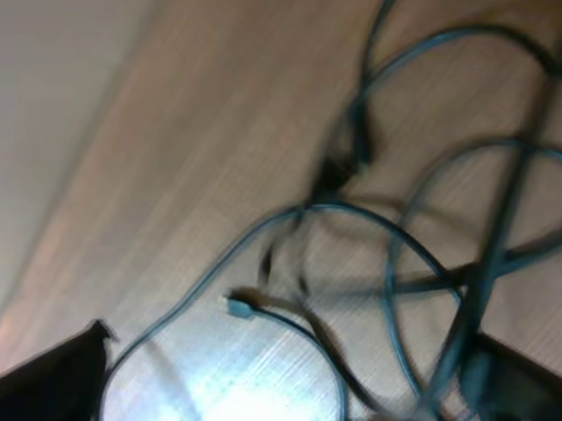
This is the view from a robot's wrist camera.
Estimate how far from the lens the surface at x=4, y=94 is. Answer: The camera is separated from the surface at x=4, y=94 by 28.7 cm.
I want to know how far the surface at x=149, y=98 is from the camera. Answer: The surface at x=149, y=98 has a depth from the camera of 32.4 cm.
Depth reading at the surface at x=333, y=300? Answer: From the lens, the surface at x=333, y=300 is about 25.6 cm away.
